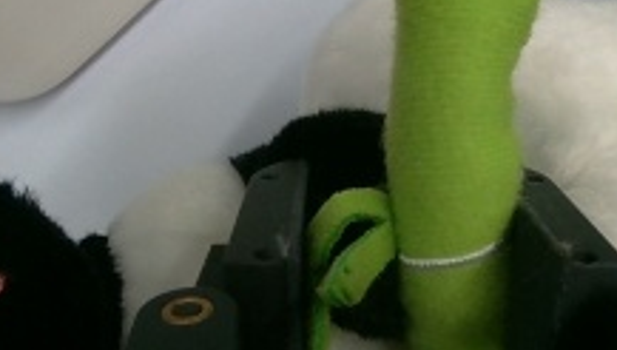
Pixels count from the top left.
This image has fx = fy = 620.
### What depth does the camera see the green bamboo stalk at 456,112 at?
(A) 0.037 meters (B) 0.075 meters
(B)

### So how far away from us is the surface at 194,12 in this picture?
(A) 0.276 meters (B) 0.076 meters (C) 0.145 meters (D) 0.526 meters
(A)

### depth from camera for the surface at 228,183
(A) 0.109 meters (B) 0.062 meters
(A)

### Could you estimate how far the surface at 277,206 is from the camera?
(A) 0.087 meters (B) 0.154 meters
(A)

